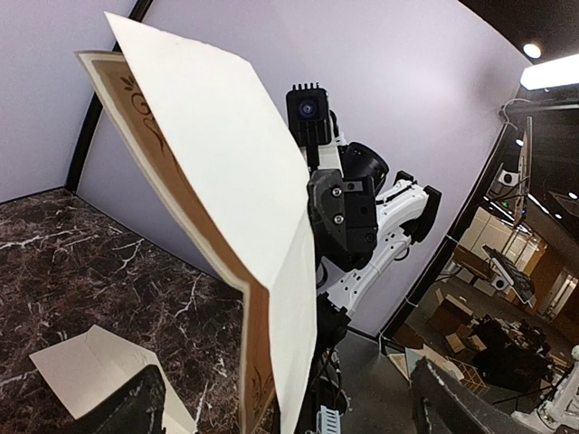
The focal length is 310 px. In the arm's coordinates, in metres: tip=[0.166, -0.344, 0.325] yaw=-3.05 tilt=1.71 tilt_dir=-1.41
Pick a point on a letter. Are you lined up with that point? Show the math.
Letter: pixel (227, 208)
Spot straight below the gripper: (282, 392)
Offset right in the picture ≈ -0.041 m
Offset up in the picture ≈ 0.011 m
Picture right, in the arm's axes = (cos(yaw), sin(yaw)) = (cos(-3.05), sin(-3.05)) = (-0.996, -0.091)
Picture up, in the arm's axes = (-sin(yaw), cos(yaw)) = (0.091, -0.996)
Move = offset right × picture right + offset up × picture up = -0.041 × (-0.996, -0.091) + 0.011 × (0.091, -0.996) = (0.042, -0.007) m
New position = tip + move = (0.166, -0.344) + (0.042, -0.007) = (0.208, -0.351) m
Length of the move = √(0.042² + (-0.007)²) = 0.043 m
Lined up (within 0.02 m)? 0.043 ≥ 0.02, so no
